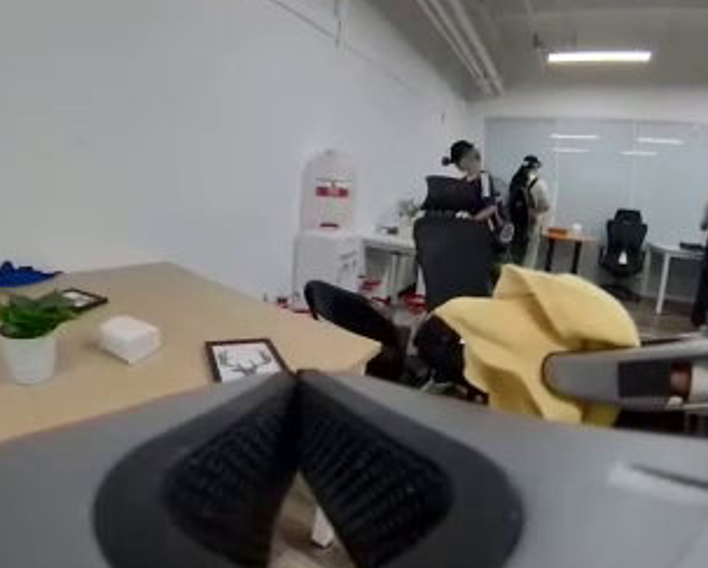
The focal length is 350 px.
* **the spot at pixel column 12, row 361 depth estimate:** 0.42 m
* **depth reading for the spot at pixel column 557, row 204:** 4.45 m
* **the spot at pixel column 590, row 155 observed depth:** 4.15 m
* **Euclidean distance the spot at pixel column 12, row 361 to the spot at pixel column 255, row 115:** 1.51 m
